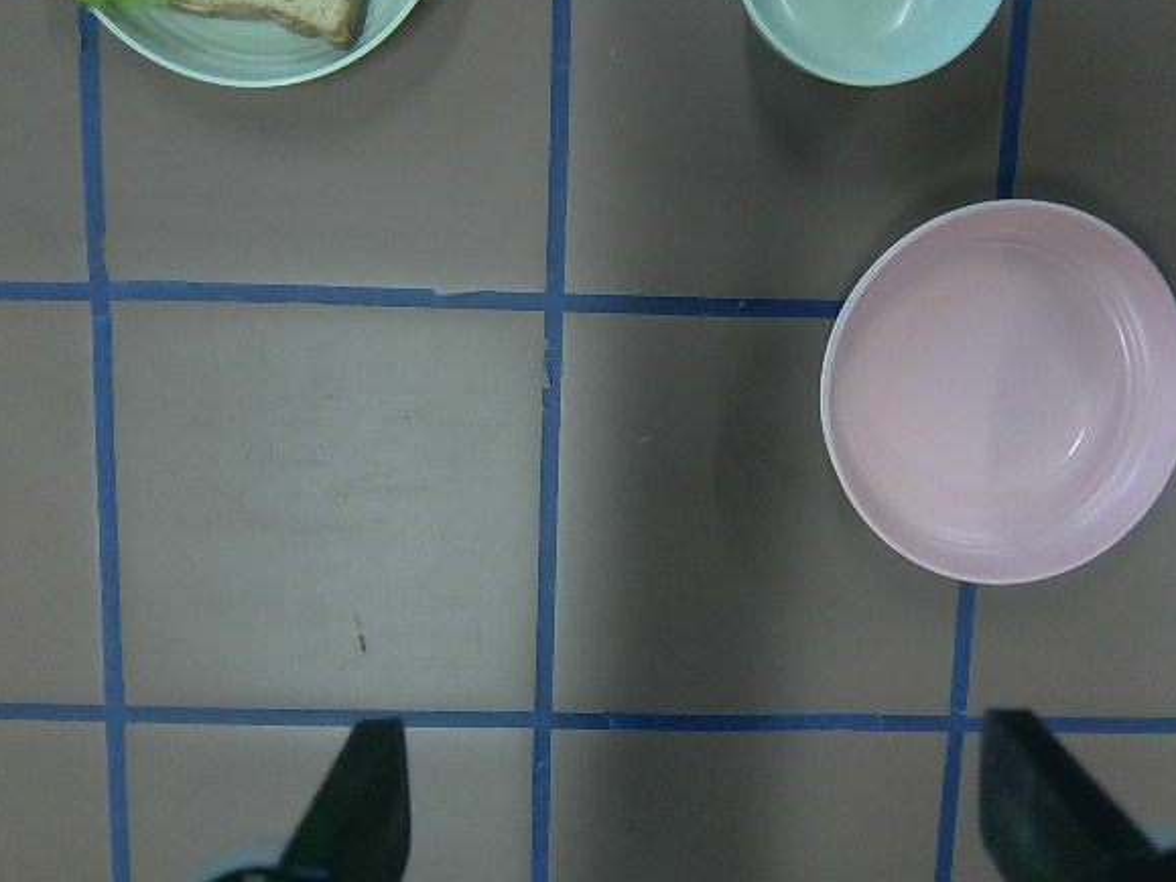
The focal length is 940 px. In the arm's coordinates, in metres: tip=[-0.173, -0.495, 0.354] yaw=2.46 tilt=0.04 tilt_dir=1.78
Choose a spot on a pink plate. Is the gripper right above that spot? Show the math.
Pink plate: pixel (1008, 368)
Going straight down, the gripper lands at: (616, 415)
Offset right in the picture ≈ 0.216 m
Offset up in the picture ≈ 0.023 m
Picture right, in the arm's axes = (cos(yaw), sin(yaw)) = (cos(2.46), sin(2.46)) = (-0.777, 0.630)
Picture up, in the arm's axes = (-sin(yaw), cos(yaw)) = (-0.630, -0.777)
Move = offset right × picture right + offset up × picture up = 0.216 × (-0.777, 0.630) + 0.023 × (-0.630, -0.777) = (-0.182, 0.118) m
Target = tip + move = (-0.173, -0.495) + (-0.182, 0.118) = (-0.355, -0.377) m
Length of the move = √((-0.182)² + 0.118²) = 0.217 m
Lined up (within 0.02 m)? 0.217 ≥ 0.02, so no
